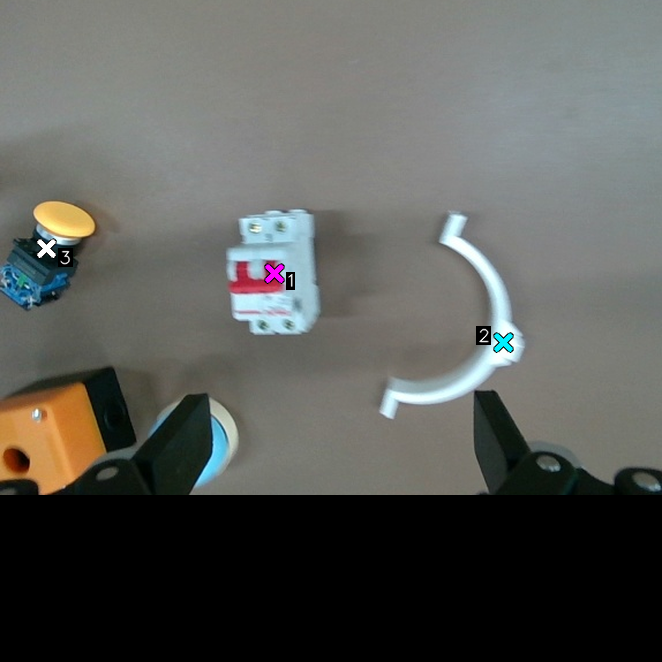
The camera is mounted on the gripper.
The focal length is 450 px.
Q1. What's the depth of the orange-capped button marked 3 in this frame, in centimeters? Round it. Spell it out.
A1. Thirty-two centimetres

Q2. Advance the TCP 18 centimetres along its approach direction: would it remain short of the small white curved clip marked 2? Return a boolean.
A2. False

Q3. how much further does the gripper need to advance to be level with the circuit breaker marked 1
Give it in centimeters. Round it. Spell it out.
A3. Ten centimetres

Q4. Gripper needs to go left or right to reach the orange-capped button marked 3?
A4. Left

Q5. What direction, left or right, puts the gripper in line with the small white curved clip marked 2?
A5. Right

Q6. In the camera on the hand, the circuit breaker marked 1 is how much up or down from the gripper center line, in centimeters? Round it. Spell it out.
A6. Three centimetres up

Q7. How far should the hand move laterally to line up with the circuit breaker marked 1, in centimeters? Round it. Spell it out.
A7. Four centimetres left

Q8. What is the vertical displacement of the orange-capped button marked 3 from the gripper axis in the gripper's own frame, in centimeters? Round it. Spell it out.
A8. Three centimetres up

